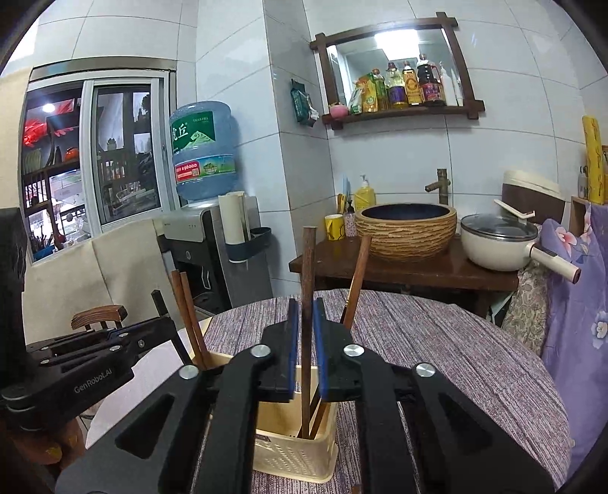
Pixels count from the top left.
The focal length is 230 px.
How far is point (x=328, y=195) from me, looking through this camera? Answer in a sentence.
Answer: Along the camera's viewing axis, point (x=328, y=195) is 110.4 cm out.
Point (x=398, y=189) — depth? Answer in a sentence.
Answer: Point (x=398, y=189) lies at roughly 99.5 cm from the camera.
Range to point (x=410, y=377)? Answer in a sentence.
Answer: The range from the camera to point (x=410, y=377) is 6.5 cm.
